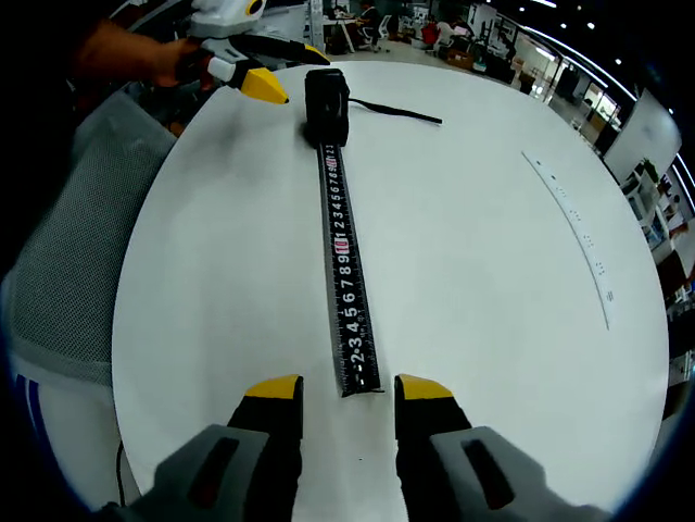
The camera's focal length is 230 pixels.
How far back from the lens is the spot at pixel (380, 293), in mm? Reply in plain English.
Roughly 163 mm from the viewpoint.
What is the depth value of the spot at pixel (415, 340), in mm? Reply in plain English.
Somewhere near 148 mm.
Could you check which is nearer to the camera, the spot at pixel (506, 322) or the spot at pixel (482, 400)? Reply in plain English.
The spot at pixel (482, 400) sits closer.
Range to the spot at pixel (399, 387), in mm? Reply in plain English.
Close to 92 mm.
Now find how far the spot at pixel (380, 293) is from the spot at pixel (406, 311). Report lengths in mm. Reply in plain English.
I get 23 mm.
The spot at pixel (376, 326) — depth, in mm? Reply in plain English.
It's about 153 mm away.
